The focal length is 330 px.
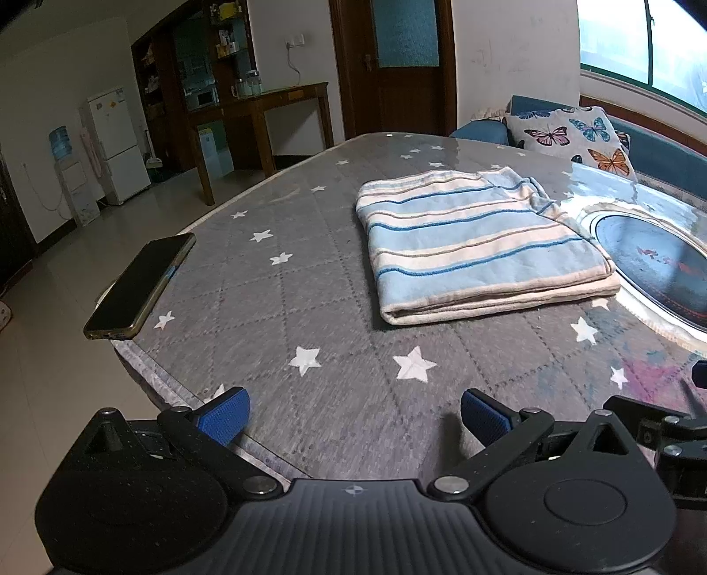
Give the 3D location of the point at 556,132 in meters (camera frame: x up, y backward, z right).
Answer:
(0.857, -1.176, 0.954)

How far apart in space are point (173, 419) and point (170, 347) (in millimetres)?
159

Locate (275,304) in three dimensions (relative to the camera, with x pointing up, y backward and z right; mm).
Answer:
(6, -247, -62)

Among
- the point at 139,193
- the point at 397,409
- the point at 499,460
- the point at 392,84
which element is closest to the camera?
the point at 499,460

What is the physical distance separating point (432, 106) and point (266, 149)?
1.179 meters

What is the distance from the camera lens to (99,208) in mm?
3150

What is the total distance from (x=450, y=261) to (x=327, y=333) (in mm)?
105

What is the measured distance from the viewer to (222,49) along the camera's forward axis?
2.235 m

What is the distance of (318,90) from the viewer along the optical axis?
2007 millimetres

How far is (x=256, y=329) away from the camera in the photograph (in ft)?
0.750

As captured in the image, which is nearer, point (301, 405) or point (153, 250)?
point (301, 405)

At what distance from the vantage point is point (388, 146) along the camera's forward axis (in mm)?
582

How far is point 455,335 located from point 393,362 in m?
0.045

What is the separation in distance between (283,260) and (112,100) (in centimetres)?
419.0

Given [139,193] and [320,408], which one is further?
[139,193]

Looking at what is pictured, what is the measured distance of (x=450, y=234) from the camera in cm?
26.5

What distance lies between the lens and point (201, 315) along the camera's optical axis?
247 mm

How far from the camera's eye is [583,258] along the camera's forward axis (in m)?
0.214

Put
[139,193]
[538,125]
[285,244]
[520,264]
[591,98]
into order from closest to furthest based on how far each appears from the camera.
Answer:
[520,264] < [285,244] < [538,125] < [591,98] < [139,193]

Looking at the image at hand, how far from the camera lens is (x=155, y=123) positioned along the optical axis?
10.712ft

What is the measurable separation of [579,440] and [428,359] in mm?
124

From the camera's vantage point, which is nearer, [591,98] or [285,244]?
[285,244]

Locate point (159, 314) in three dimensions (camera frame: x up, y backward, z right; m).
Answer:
(-0.002, -0.255, -0.174)
